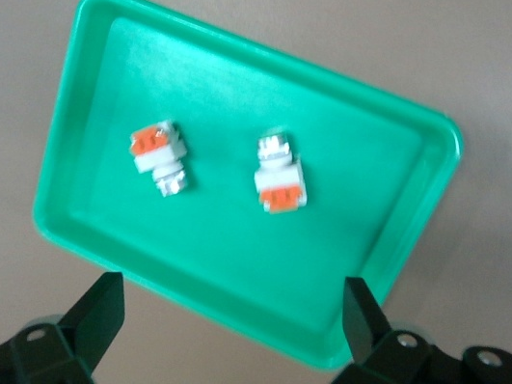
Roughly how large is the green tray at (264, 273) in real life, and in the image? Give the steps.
True size ≈ 33.5 cm
Edges: (54, 115), (410, 252)
Size in pixels = √((410 - 54)² + (252 - 115)²) = 381 px
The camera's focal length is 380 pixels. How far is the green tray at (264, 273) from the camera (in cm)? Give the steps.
Depth = focal length × true size / size in pixels = 380 × 33.5 / 381 = 33.4 cm
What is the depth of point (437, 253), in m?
0.326
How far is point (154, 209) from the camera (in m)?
0.372
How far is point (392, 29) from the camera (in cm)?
29.6
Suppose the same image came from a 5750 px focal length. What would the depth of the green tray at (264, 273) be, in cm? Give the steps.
Depth = focal length × true size / size in pixels = 5750 × 33.5 / 381 = 505.6 cm
